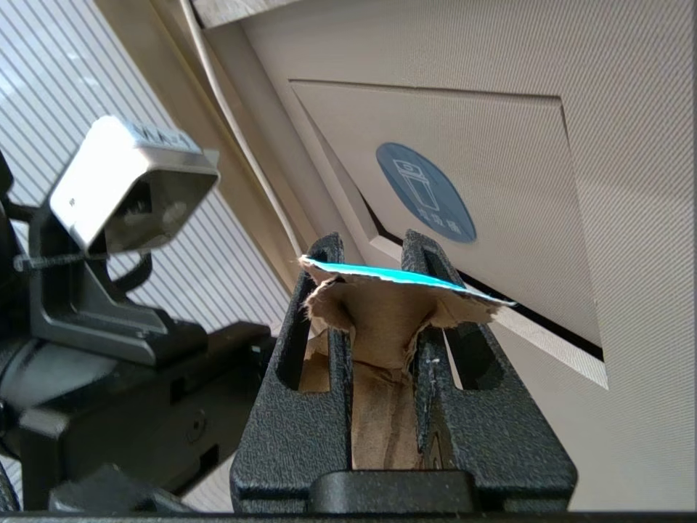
Work out how far the point at [679, 201] is from the camera's viewpoint. I need it in cm. Leave out the unit.
=> 16.7
Between the point at [158, 25] and the point at [81, 314], which is further from where the shot was taken?
=> point at [158, 25]
How far does the point at [139, 151] lie from the point of view of this shot? I need it in cm. Leave out the unit.
=> 14.3
How far is the point at [139, 151] away from the point at [685, 60]? I need it in cm. Leave out the unit.
=> 16.4
Compare the depth of the point at [63, 76] and the point at [685, 60]; which is closer to the camera?
=> point at [685, 60]
what is distance of the point at [654, 71] to the camera
I need it in cm. Leave out the unit.
=> 14.6
Judging from the image, how far is the point at [158, 25] from the point at [654, 71]? I need it in cm. Leave out the unit.
=> 46.5
Estimate, in the real 3D scene, the distance from the point at [63, 76] to the point at [81, 314]. I need it in cm. Leave out the unit.
=> 40.4
